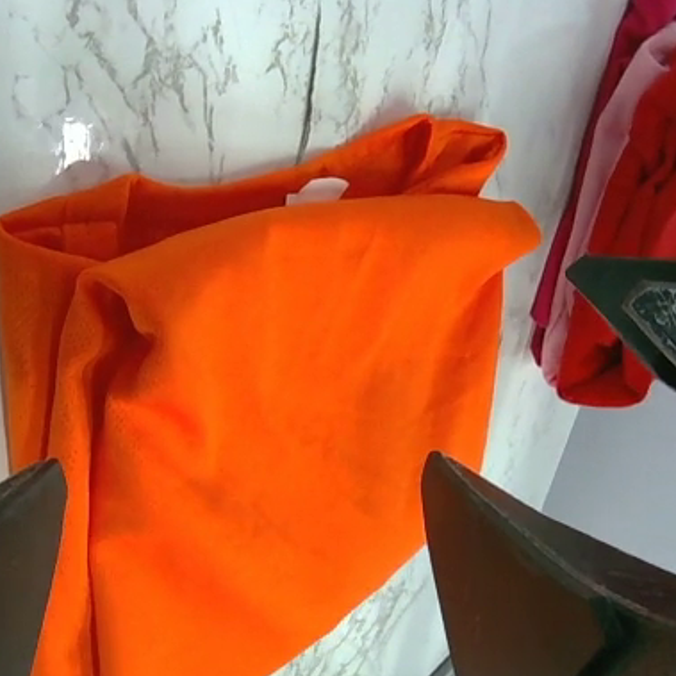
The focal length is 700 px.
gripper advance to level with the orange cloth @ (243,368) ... 5.0 centimetres.
